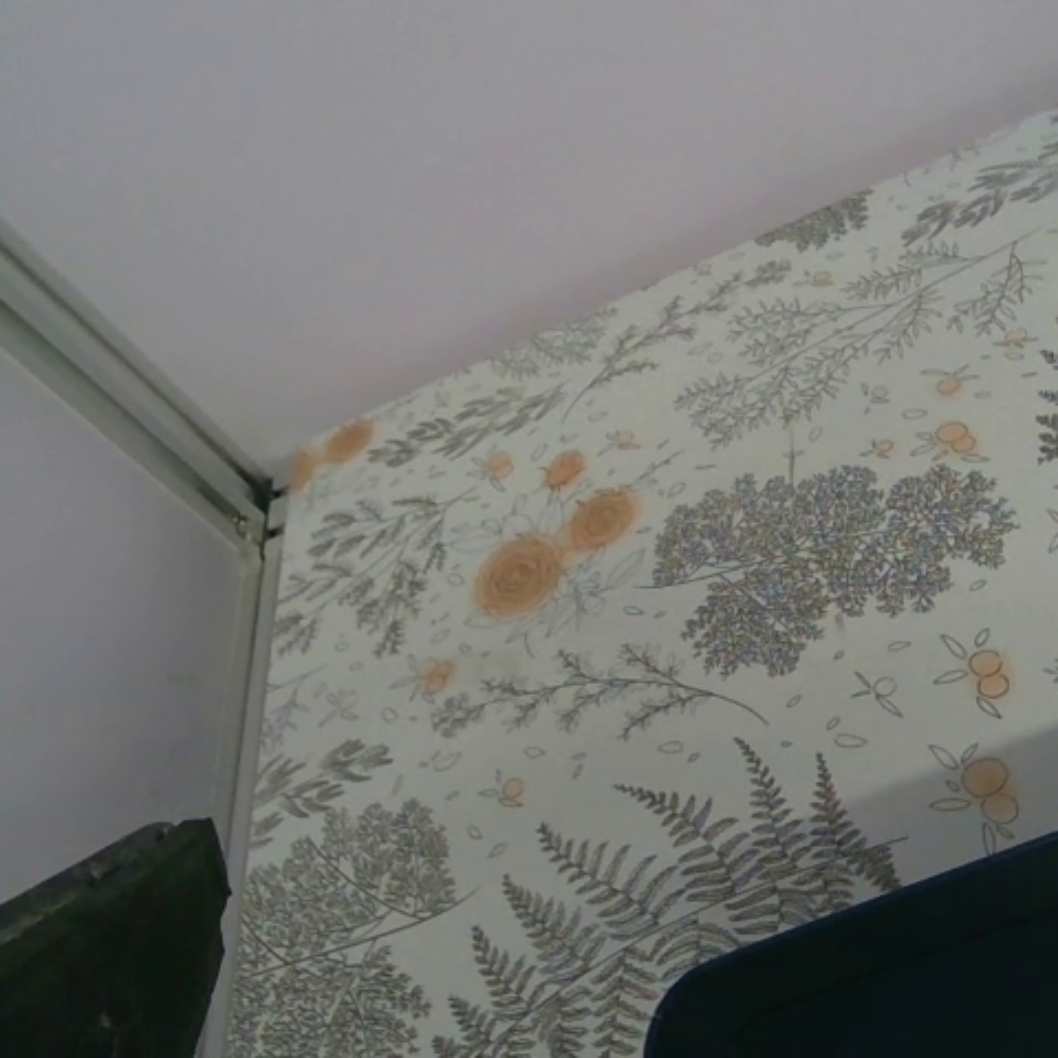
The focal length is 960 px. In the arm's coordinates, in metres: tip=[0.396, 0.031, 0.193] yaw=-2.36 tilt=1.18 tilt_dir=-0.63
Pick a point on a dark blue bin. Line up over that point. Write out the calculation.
Dark blue bin: at (964, 968)
Spot straight below the gripper: below the picture
Offset right in the picture ≈ 0.013 m
Offset up in the picture ≈ 0.038 m
Picture right, in the arm's axes = (cos(yaw), sin(yaw)) = (cos(-2.36), sin(-2.36)) = (-0.710, -0.704)
Picture up, in the arm's axes = (-sin(yaw), cos(yaw)) = (0.704, -0.710)
Move = offset right × picture right + offset up × picture up = 0.013 × (-0.710, -0.704) + 0.038 × (0.704, -0.710) = (0.018, -0.036) m
New position = tip + move = (0.396, 0.031) + (0.018, -0.036) = (0.414, -0.005) m
Length of the move = √(0.018² + (-0.036)²) = 0.040 m
Lined up before moving (within 0.02 m)? 0.040 ≥ 0.02, so no
